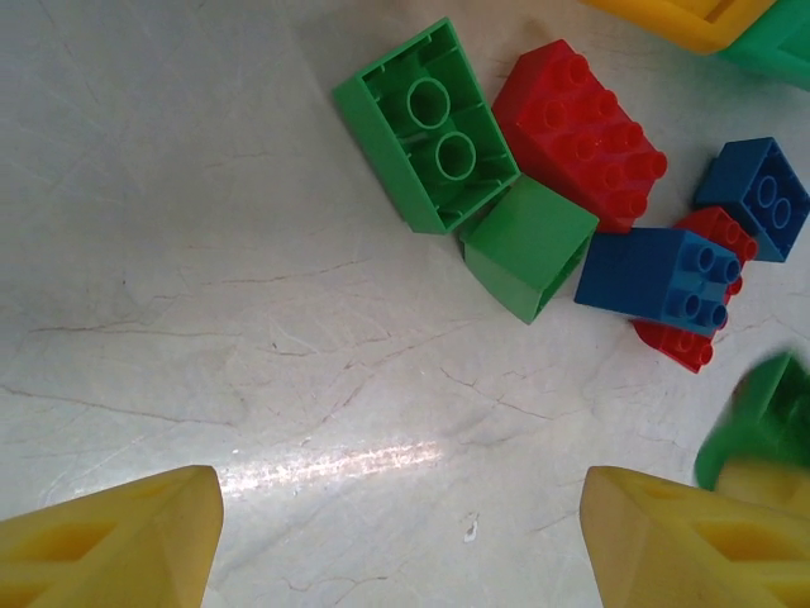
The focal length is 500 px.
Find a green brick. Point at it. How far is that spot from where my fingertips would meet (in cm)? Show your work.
Where the fingertips would meet: pixel (402, 493), depth: about 9.3 cm
Green brick: pixel (418, 114), depth: about 14.1 cm
Ahead = object depth - fingertip depth = 14.1 - 9.3 = 4.8 cm
Right of the fingertips: about 0.5 cm
Down from the fingertips: about -8.9 cm
Straight-line distance = sqrt(ahead^2 + right^2 + down^2) = sqrt(4.8^2 + 0.5^2 + (-8.9)^2) = 10.1 cm
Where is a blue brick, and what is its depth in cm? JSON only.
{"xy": [752, 183], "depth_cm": 20.5}
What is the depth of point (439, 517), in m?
0.185
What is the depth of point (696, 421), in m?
0.249
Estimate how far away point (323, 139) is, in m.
0.143
